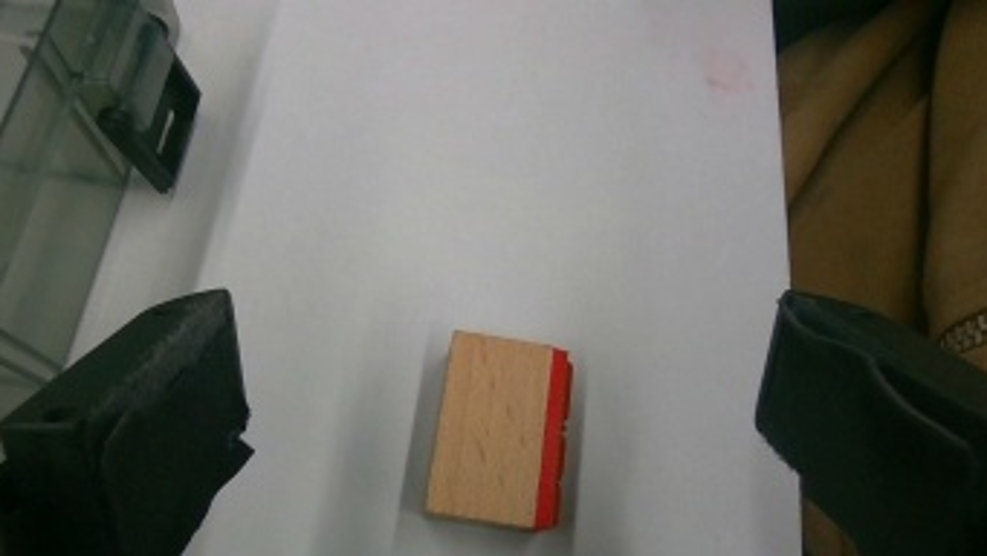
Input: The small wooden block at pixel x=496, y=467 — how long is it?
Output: 3.4 centimeters.
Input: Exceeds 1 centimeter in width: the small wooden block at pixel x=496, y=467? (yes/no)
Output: Yes.
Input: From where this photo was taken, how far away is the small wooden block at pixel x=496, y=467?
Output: 11.4 centimeters.
